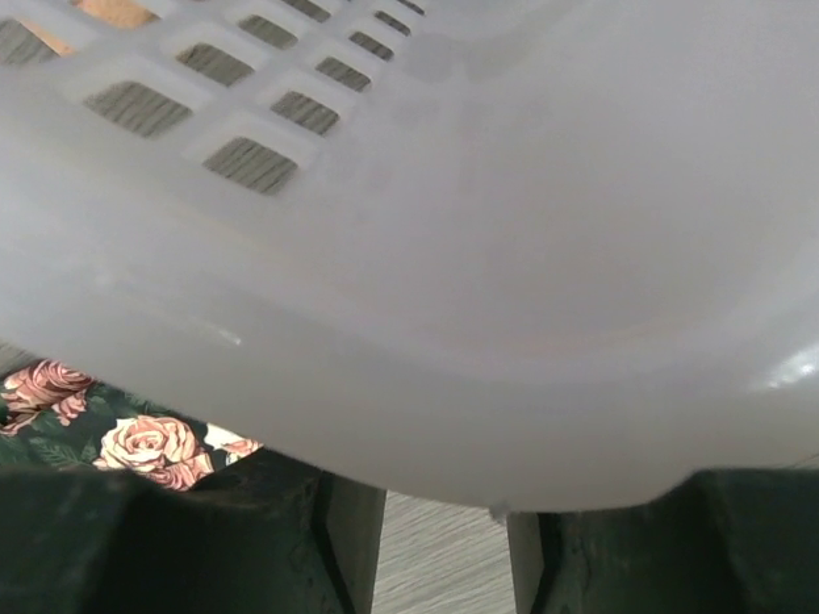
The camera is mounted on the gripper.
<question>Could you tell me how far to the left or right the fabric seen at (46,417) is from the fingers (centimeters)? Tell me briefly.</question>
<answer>11.7 centimetres left, approximately.</answer>
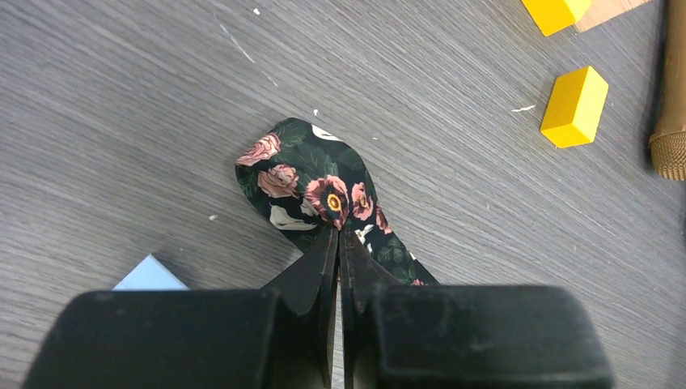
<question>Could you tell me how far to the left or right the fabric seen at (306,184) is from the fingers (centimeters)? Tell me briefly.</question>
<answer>1.1 centimetres left, approximately.</answer>
